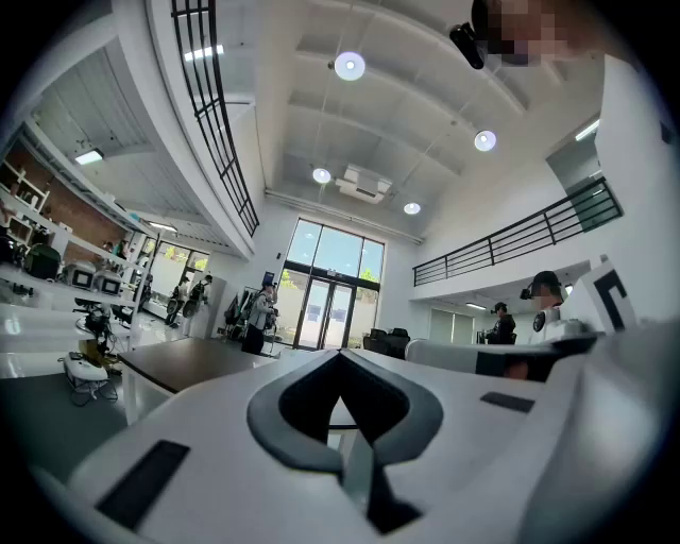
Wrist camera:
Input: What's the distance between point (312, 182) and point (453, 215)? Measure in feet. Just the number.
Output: 16.9
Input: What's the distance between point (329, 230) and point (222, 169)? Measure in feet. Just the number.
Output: 13.6
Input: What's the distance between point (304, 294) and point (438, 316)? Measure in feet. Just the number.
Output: 18.0
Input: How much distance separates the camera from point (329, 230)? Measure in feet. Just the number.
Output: 19.8
